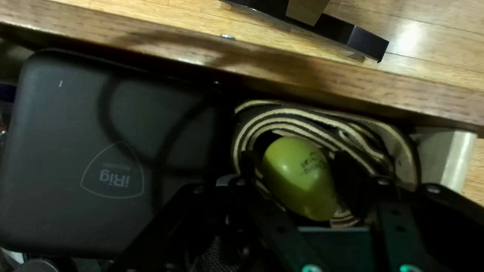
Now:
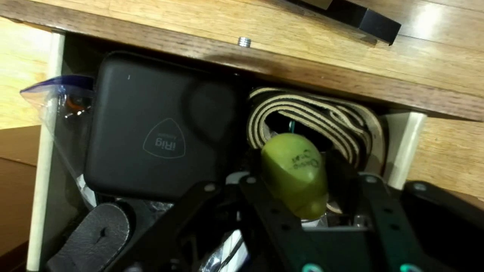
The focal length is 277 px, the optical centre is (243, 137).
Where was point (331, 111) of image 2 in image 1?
[341, 130]
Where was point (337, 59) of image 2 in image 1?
hidden
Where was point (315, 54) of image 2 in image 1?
hidden
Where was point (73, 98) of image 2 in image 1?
out of view
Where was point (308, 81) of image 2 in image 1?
[318, 87]
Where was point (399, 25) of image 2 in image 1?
[387, 42]
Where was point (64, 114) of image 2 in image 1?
out of view
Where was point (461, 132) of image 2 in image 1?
hidden
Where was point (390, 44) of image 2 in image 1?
[378, 61]
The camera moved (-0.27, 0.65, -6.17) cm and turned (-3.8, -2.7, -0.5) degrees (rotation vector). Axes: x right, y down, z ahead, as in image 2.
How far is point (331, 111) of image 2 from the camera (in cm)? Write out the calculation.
Same point in image 1: (341, 130)
Lens distortion: small
With the camera's turn undone = (341, 130) rotated by (3.8, 2.7, 0.5) degrees = (357, 112)
Shift in x = 357 − 331 = 26 px
Pixels from centre = 357 − 243 = 114 px
Depth = (focal length × move right − pixels from centre × move ahead) ÷ shift = (277 × (-0.27) − 114 × (-6.17)) ÷ 26 = (-74.79 − (-703.38)) ÷ 26 = 628.59 ÷ 26 = 24.2 cm
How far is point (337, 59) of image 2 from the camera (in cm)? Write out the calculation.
Same point in image 1: hidden, so can't triangulate
Depth by eye ≈ 112.1 cm
